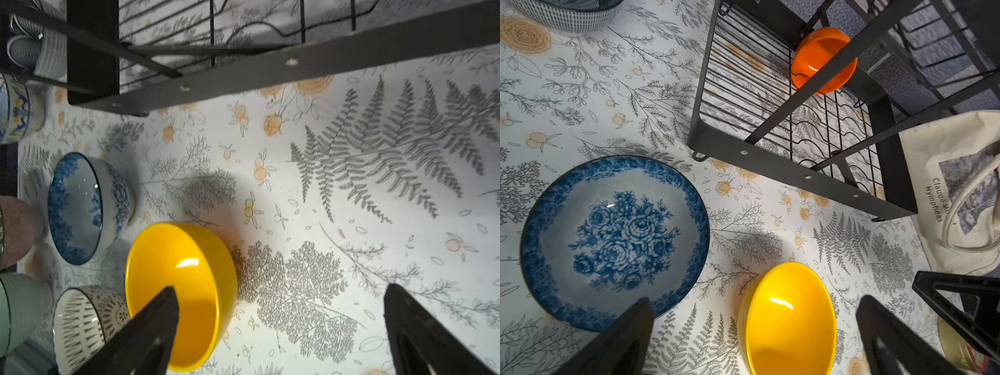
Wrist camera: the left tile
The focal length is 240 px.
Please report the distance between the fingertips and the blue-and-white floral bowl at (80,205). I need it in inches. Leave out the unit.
13
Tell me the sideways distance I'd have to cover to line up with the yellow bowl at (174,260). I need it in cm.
left: 11
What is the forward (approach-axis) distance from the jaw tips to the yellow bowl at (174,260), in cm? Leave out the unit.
12
